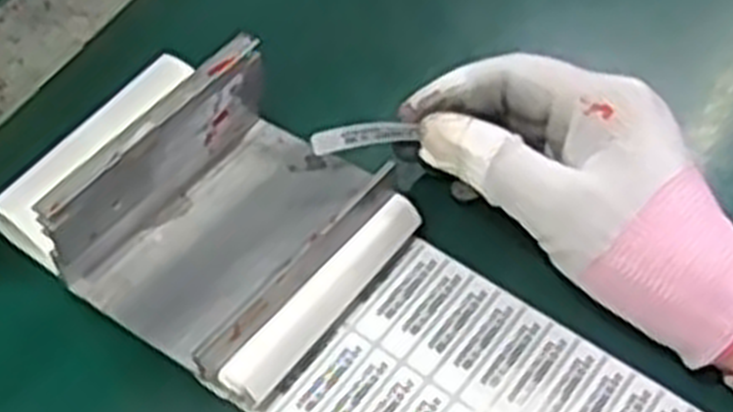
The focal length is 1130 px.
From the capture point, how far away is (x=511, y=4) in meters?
0.55

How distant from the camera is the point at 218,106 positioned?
44.8 cm

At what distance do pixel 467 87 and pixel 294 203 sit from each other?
83mm

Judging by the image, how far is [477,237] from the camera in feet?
1.50

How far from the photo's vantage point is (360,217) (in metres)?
0.43

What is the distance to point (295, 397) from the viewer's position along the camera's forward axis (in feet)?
1.37

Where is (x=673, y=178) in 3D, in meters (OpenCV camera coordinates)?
(0.107, -0.009, 0.398)

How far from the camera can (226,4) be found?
1.721ft

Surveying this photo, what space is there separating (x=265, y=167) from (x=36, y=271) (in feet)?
0.33

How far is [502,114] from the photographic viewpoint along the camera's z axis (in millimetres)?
432

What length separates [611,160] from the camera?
400 mm

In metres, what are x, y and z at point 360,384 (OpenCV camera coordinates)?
(-0.003, 0.067, 0.421)

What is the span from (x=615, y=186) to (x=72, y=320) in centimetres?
20.7

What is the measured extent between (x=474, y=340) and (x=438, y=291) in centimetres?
2.5

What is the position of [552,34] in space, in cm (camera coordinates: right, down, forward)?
(8.7, -8.0, 53.7)

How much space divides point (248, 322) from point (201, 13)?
0.582 feet

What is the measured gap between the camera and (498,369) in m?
0.43

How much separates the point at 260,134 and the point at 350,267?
8.3 cm
